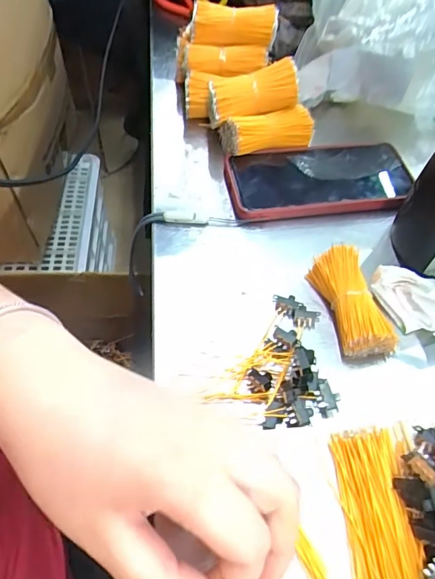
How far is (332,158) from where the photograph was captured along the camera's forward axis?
514 mm

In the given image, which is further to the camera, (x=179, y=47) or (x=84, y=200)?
(x=84, y=200)

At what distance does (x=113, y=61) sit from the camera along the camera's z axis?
3.128 feet

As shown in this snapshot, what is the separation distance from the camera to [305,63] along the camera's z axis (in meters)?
0.463

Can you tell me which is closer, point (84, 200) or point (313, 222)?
point (313, 222)

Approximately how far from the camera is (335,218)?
397 millimetres

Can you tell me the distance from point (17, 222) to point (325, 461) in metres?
0.696

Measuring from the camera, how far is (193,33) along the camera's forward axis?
1.452 feet

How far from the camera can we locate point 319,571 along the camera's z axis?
22.4 cm

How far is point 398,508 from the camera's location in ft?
0.767

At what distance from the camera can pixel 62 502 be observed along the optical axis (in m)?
0.173

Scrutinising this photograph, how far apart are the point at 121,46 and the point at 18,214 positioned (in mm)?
391

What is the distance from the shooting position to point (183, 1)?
23.31 inches

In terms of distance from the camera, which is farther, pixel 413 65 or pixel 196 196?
pixel 413 65

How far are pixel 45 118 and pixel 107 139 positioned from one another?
2.908 ft

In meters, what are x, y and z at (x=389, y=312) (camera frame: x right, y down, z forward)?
(0.129, 0.017, 0.336)

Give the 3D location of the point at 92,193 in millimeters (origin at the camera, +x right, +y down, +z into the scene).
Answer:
(-288, -222, 1029)

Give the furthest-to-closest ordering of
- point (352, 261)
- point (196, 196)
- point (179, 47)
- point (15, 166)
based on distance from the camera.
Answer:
point (15, 166), point (179, 47), point (196, 196), point (352, 261)

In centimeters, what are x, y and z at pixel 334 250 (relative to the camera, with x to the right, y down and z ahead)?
(8.8, -2.9, 33.6)

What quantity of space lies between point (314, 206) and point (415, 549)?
25.7 centimetres

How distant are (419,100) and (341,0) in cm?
12.9

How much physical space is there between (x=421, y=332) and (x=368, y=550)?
16.4cm

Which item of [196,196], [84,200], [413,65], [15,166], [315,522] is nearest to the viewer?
[315,522]
